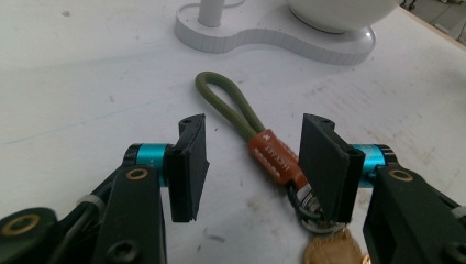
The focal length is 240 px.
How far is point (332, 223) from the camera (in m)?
0.13
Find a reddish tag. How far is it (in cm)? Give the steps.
Location: (270, 151)
Edge pixels: (256, 134), (301, 187)
Size in pixels = √((301 − 256)² + (187 − 134)²) = 70 px
True size ≈ 4.0 cm
Distance from the camera = focal length × true size / size in pixels = 240 × 4.0 / 70 = 13.7 cm
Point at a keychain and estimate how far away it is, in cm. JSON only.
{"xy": [332, 249], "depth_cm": 12.0}
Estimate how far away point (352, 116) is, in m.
0.20
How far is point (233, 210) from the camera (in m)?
0.13
